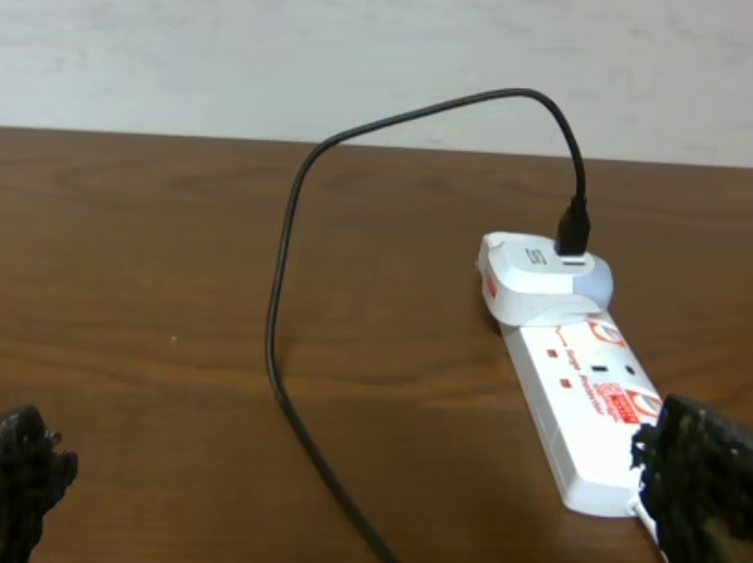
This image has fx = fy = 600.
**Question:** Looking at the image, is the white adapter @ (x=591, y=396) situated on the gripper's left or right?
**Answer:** right

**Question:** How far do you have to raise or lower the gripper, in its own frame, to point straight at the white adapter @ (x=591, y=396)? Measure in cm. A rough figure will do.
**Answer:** 12 down

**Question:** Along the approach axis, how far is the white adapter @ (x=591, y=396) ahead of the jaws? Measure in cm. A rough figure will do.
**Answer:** 16

